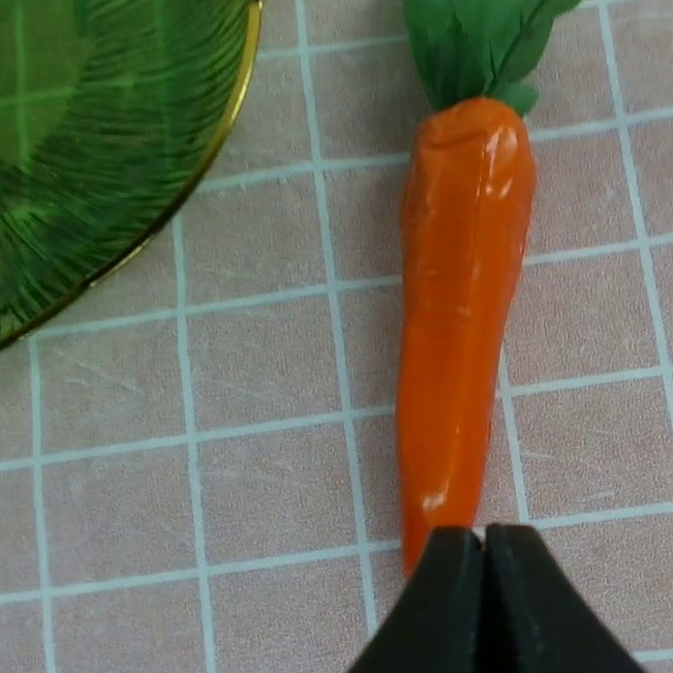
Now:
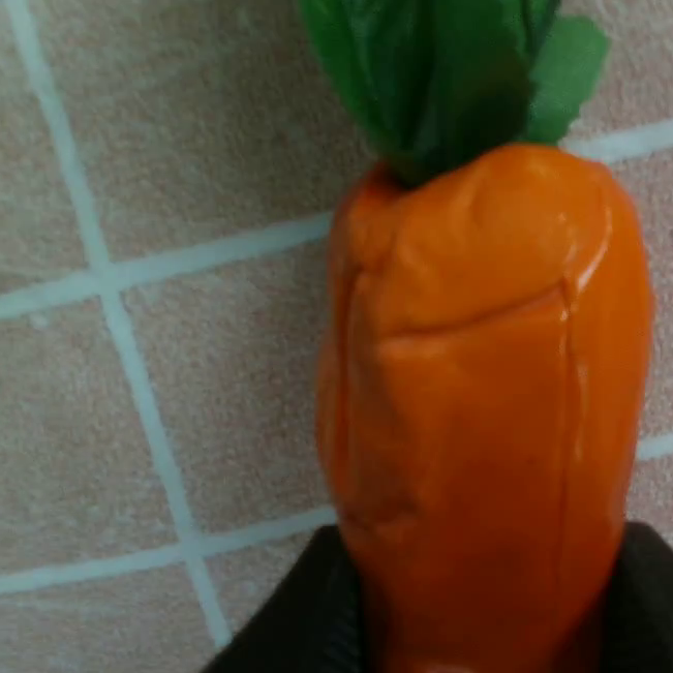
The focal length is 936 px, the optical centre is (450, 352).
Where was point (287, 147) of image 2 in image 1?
[407, 120]
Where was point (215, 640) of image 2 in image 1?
[333, 332]
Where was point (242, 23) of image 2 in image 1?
[396, 73]
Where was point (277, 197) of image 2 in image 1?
[399, 140]
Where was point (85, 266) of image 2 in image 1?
[310, 159]
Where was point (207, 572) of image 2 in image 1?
[337, 298]
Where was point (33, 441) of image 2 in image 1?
[266, 235]
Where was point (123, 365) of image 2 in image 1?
[317, 203]
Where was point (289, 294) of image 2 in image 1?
[398, 179]
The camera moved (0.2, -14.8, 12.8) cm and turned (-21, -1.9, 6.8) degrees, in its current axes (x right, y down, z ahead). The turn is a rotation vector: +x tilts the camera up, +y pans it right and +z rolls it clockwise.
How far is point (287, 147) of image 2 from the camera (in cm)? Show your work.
In image 1: (407, 120)
Lens distortion: small
Without the rotation = (407, 120) rotated by (21, 1.9, -6.8) degrees = (378, -293)
Disparity in y = -293 - 147 = -440 px
Pixels from centre = -293 - 352 = -645 px
Depth = (focal length * move down - pixels from centre * move ahead) / disparity = (936 * (-14.8) - (-645) * 12.8) / (-440) = (-13852.8 - (-8256)) / (-440) = -5596.8 / (-440) = 12.7 cm
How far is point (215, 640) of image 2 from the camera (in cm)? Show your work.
In image 1: (333, 332)
Lens distortion: small
Without the rotation = (333, 332) rotated by (21, 1.9, -6.8) degrees = (334, -15)
Disparity in y = -15 - 640 = -655 px
Pixels from centre = -15 - 352 = -367 px
Depth = (focal length * move down - pixels from centre * move ahead) / disparity = (936 * (-14.8) - (-367) * 12.8) / (-655) = (-13852.8 - (-4697.6)) / (-655) = -9155.2 / (-655) = 14.0 cm
